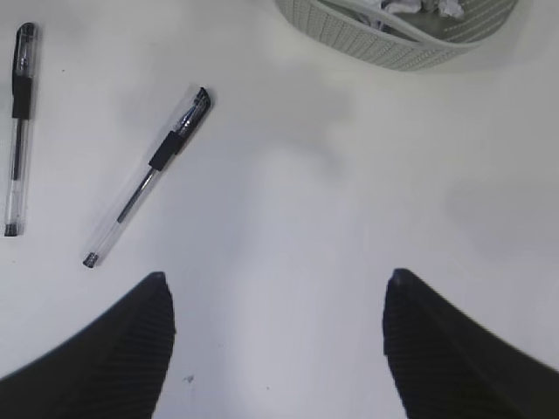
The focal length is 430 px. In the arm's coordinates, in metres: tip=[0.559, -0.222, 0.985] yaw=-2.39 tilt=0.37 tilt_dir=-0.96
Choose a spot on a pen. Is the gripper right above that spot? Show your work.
Pen: at (183, 130)
Spot straight below the gripper: (257, 211)
Offset right in the image ≈ -0.053 m
Offset up in the image ≈ 0.059 m
Image right, in the arm's axes = (cos(yaw), sin(yaw)) = (cos(-2.39), sin(-2.39)) = (-0.731, -0.683)
Image up, in the arm's axes = (-sin(yaw), cos(yaw)) = (0.683, -0.731)
Move = offset right × image right + offset up × image up = -0.053 × (-0.731, -0.683) + 0.059 × (0.683, -0.731) = (0.079, -0.007) m
Goal = tip + move = (0.559, -0.222) + (0.079, -0.007) = (0.638, -0.229) m
Distance to move = √(0.079² + (-0.007)²) = 0.079 m
Lined up (within 0.02 m)? 0.079 ≥ 0.02, so no
